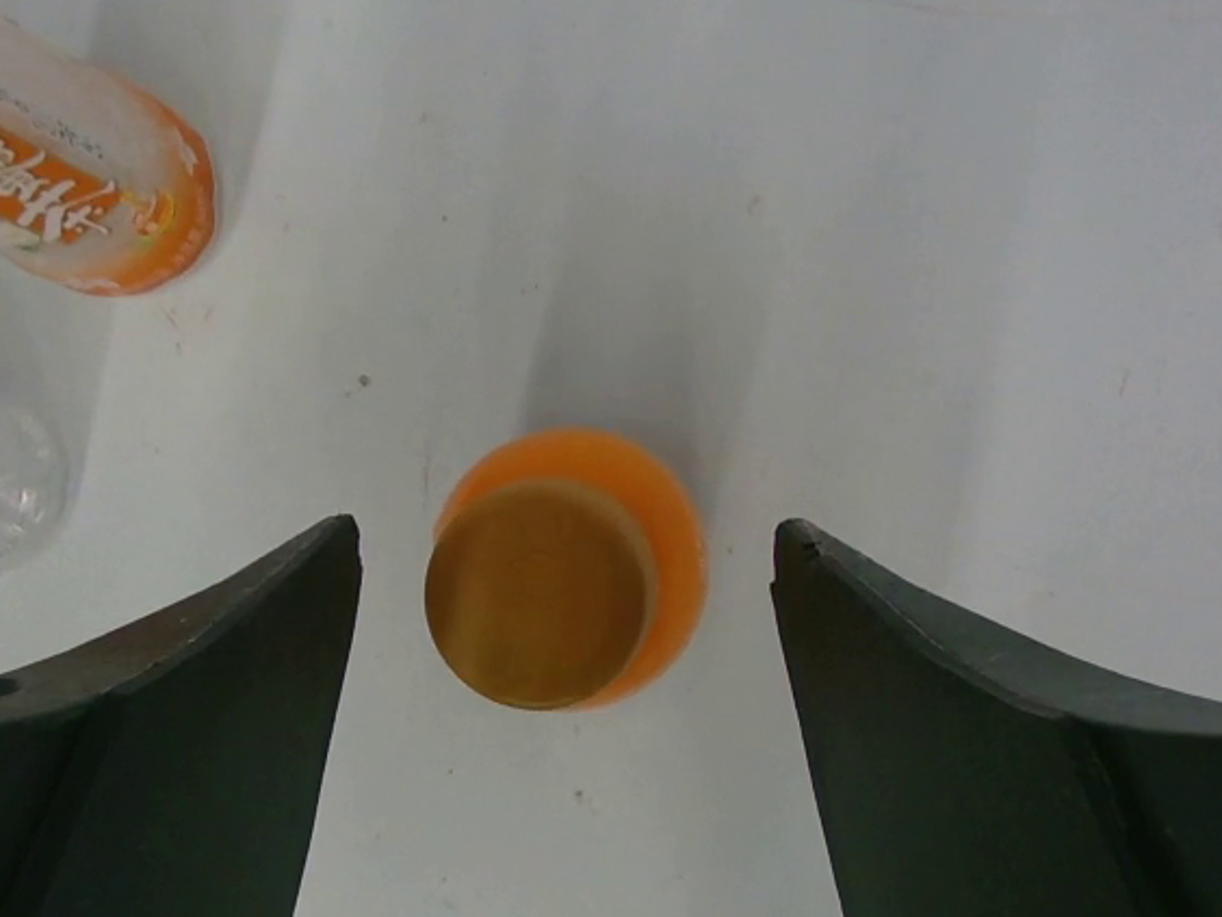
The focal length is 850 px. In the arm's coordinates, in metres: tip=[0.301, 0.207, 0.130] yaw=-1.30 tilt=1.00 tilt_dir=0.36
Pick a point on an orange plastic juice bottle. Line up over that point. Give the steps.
Orange plastic juice bottle: at (1, 137)
Where the gripper would land: (563, 537)
Error right in the picture ~ -0.125 m
Error up in the picture ~ 0.088 m
Picture right, in the arm's axes = (cos(yaw), sin(yaw)) = (cos(-1.30), sin(-1.30)) = (0.267, -0.964)
Picture up, in the arm's axes = (-sin(yaw), cos(yaw)) = (0.964, 0.267)
Move = error right * picture right + error up * picture up = -0.125 * (0.267, -0.964) + 0.088 * (0.964, 0.267) = (0.051, 0.144) m
Goal = tip + move = (0.301, 0.207) + (0.051, 0.144) = (0.352, 0.351) m
Length of the move = sqrt(0.051**2 + 0.144**2) = 0.153 m
Lined up to begin with (within 0.02 m)? 0.153 >= 0.02, so no
